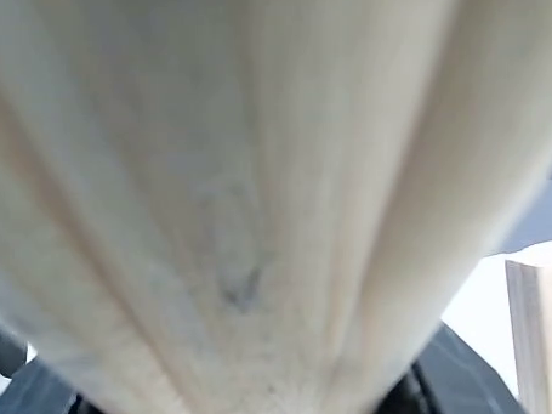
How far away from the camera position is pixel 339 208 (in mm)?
43

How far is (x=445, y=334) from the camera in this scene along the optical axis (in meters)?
0.062

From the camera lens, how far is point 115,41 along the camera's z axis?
0.114ft

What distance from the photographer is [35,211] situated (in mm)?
40

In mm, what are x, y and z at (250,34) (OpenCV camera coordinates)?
(-2, -16, 35)

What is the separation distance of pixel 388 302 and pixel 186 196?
0.103ft

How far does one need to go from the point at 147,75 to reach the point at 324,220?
0.078ft

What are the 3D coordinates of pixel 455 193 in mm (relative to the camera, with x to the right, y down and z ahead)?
(21, -1, 44)

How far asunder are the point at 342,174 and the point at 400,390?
0.039m

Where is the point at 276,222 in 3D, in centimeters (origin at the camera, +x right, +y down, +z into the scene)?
(0.0, 0.2, 4.2)

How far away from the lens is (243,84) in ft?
0.121

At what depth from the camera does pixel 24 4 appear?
33mm

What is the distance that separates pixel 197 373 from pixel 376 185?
1.53 inches

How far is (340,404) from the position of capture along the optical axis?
2.39 inches

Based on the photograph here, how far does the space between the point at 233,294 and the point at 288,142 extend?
0.81 inches

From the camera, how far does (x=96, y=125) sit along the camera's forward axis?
1.46 inches

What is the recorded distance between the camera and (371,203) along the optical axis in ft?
0.141
